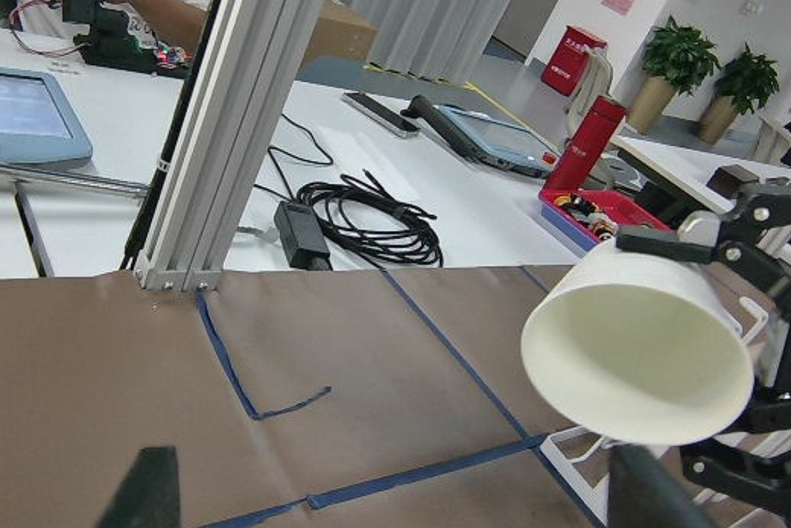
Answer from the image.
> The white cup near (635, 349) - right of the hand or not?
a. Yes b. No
a
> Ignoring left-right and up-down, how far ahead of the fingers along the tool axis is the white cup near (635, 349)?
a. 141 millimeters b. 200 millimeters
b
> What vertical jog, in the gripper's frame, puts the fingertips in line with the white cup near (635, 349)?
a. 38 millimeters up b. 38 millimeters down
b
